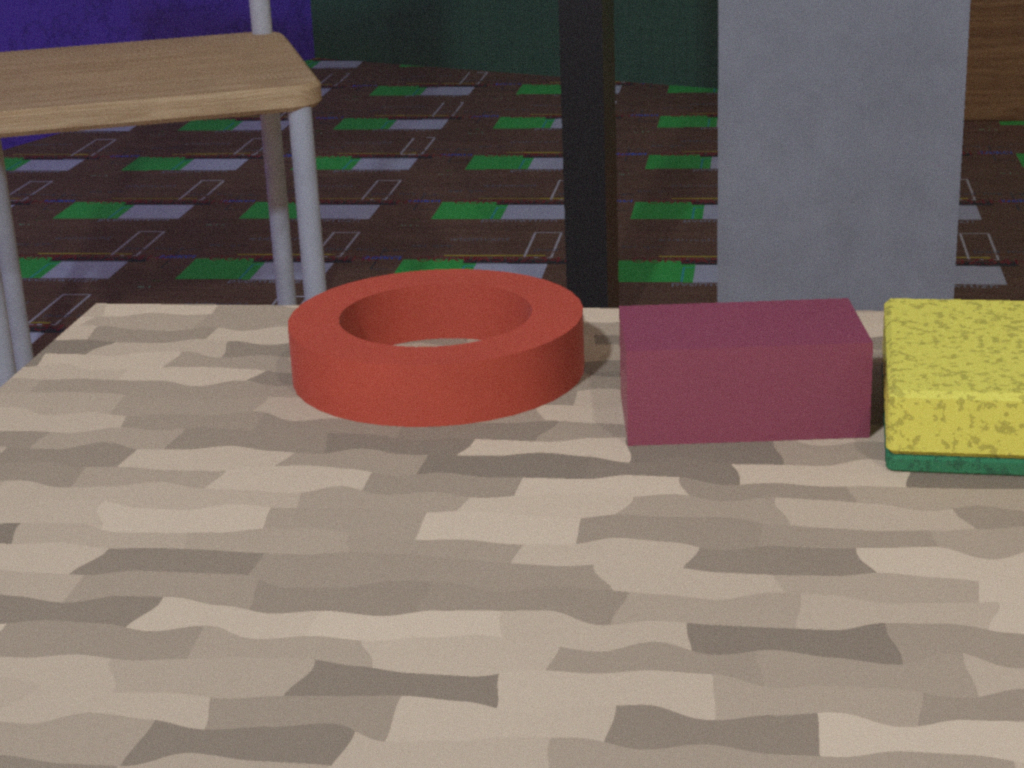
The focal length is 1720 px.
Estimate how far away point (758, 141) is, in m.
1.837
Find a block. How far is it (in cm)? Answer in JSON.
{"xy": [744, 372], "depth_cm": 59.5}
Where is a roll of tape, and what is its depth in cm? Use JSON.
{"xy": [436, 373], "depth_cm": 62.1}
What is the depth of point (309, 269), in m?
2.096
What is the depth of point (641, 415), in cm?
60.1
